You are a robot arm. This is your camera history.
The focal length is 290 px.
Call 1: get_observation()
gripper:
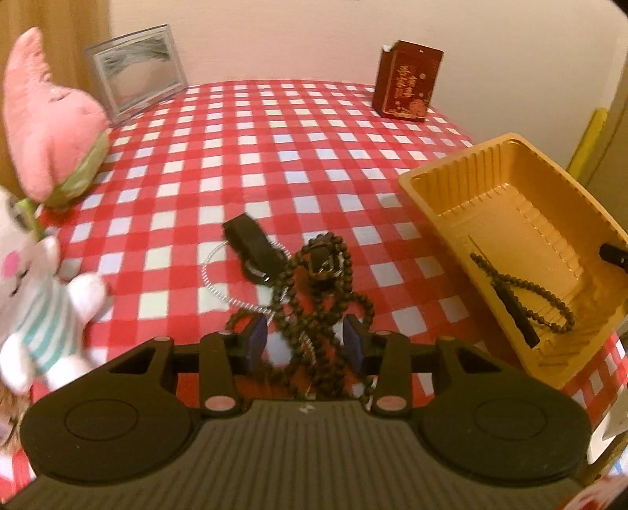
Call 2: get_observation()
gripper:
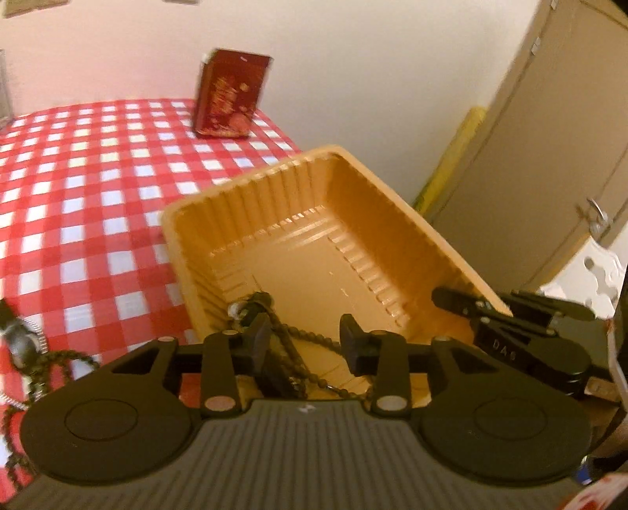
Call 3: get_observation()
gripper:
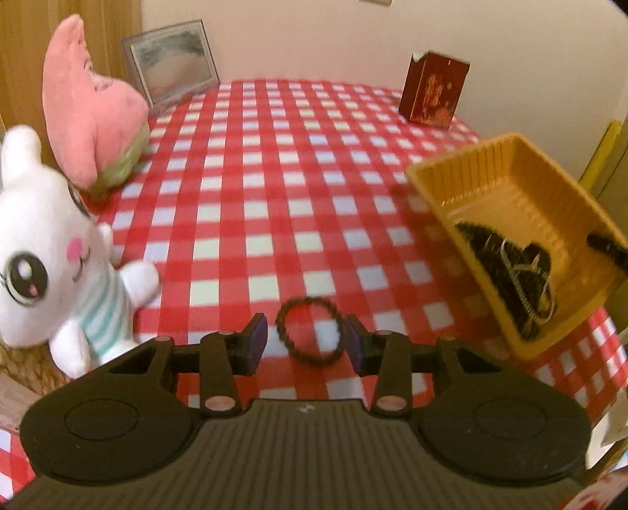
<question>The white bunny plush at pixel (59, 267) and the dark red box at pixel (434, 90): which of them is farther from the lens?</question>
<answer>the dark red box</answer>
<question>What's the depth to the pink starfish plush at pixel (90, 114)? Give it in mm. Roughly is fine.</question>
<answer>232mm</answer>
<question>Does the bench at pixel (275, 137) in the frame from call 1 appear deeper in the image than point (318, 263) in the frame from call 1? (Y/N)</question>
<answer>Y</answer>
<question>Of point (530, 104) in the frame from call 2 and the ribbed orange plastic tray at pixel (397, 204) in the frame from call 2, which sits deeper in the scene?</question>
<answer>point (530, 104) in the frame from call 2</answer>
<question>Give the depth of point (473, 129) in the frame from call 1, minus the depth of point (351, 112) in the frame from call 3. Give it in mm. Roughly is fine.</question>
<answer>296mm</answer>
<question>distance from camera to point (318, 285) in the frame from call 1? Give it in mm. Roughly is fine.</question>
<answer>231mm</answer>
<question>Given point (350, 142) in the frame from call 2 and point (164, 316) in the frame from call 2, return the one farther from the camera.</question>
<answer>point (350, 142) in the frame from call 2</answer>
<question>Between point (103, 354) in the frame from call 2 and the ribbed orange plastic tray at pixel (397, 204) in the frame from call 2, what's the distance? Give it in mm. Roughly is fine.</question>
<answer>291mm</answer>
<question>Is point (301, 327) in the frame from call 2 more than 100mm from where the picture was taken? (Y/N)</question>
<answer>Y</answer>
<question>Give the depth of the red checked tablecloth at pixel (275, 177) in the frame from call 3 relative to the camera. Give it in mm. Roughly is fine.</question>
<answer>373mm</answer>
